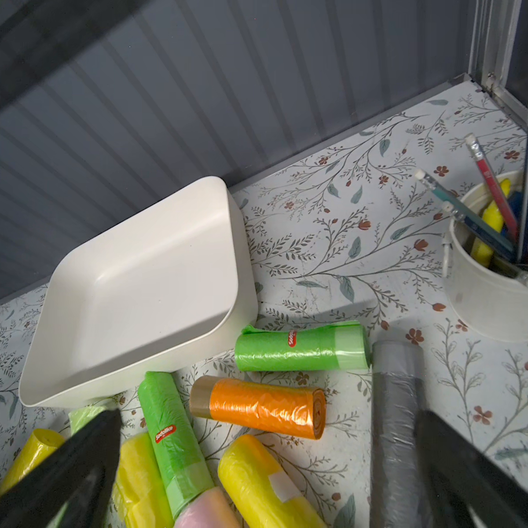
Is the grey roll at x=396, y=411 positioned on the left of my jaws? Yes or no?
No

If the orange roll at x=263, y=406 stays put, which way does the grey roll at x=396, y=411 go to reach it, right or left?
left

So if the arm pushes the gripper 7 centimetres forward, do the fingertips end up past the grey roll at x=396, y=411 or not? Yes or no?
No

